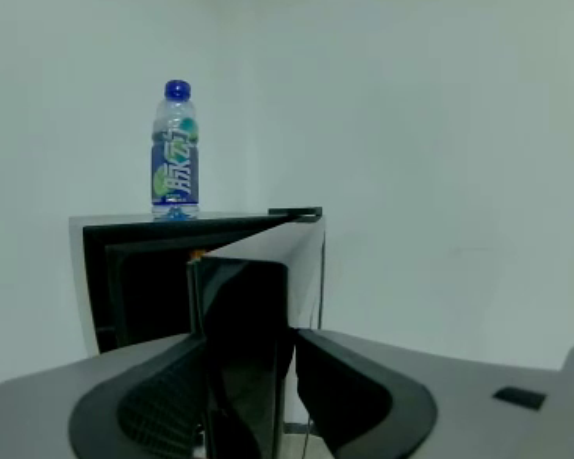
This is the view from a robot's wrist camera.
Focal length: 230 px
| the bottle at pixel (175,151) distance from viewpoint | 28.8 centimeters. |
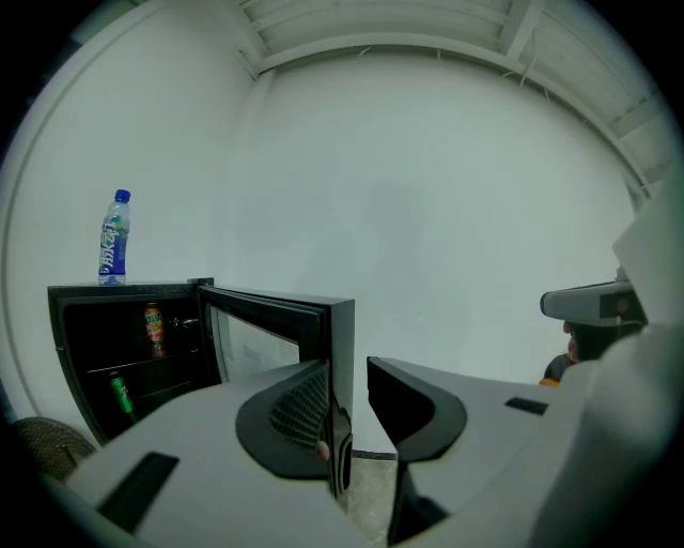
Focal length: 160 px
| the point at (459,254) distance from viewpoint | 56.3 centimeters. |
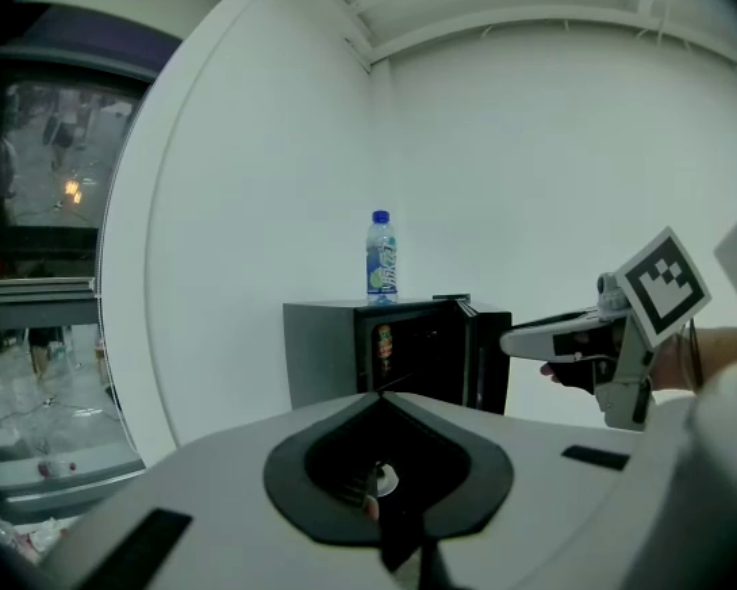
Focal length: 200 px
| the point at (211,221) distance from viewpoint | 42.3 centimeters. |
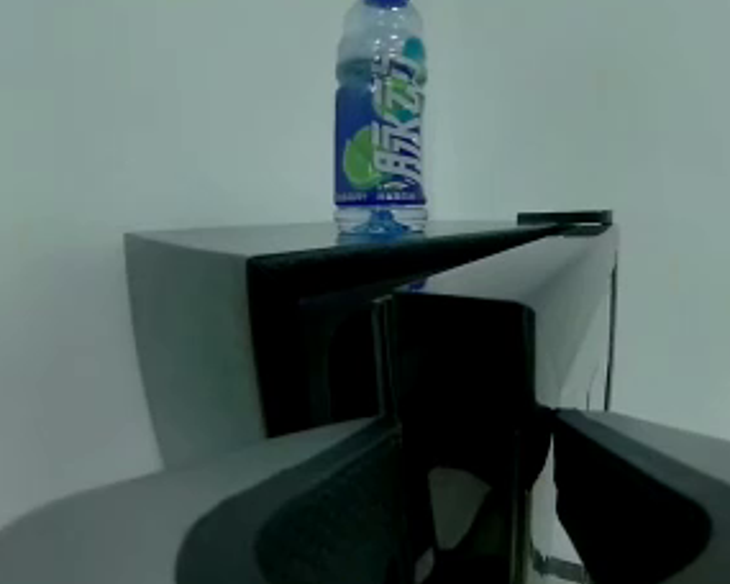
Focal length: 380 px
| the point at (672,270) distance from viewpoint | 60.9 centimeters. |
